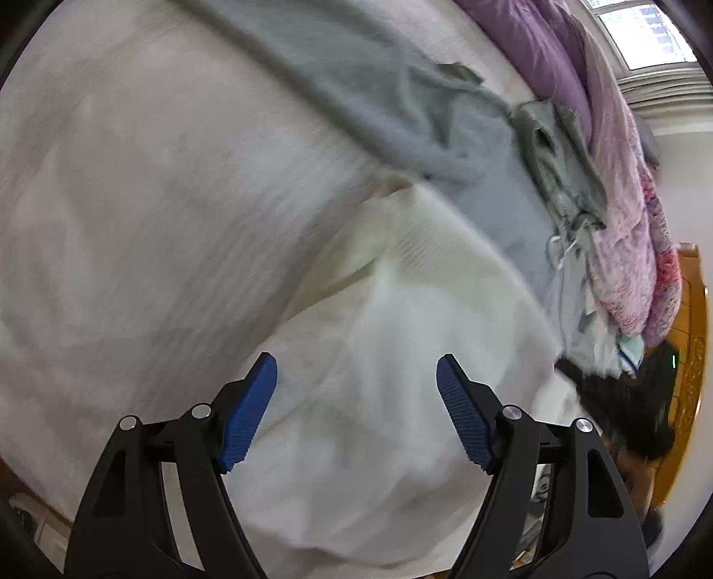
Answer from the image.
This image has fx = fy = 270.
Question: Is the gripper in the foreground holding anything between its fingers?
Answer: No, its two fingers are open and nothing is clamped between them.

Question: Point [270, 205] — depth? No need to be exact.
Answer: Roughly 150 millimetres

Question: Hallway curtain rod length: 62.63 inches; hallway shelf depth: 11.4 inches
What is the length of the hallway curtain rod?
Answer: The hallway curtain rod is 62.63 inches long.

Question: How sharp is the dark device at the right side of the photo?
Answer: It looks blurry compared with the gripper in the foreground.

Question: What depth would a depth sensor at the camera report for the bed at [133, 222]? No need to be exact.
Answer: Roughly 113 millimetres

Question: the depth at point [530, 238]? No need to be exact.
Answer: Roughly 254 millimetres

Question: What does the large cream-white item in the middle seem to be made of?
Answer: Soft fabric

